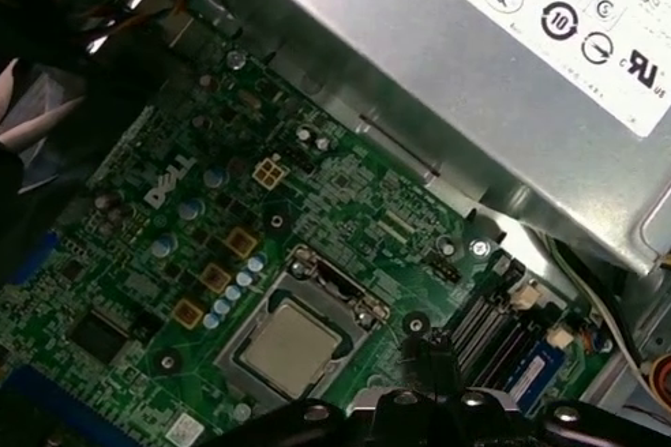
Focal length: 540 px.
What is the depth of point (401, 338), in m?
0.23
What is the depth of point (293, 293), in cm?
22.8
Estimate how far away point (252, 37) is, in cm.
23.7
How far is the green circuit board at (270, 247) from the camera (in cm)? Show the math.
True size ≈ 16.0 cm
Opposite edges: (125, 433), (359, 136)
Size in the image = sqrt((359 - 125)^2 + (433 - 136)^2) = 378 px
Distance = focal length * true size / size in the image = 540 * 16.0 / 378 = 22.9 cm
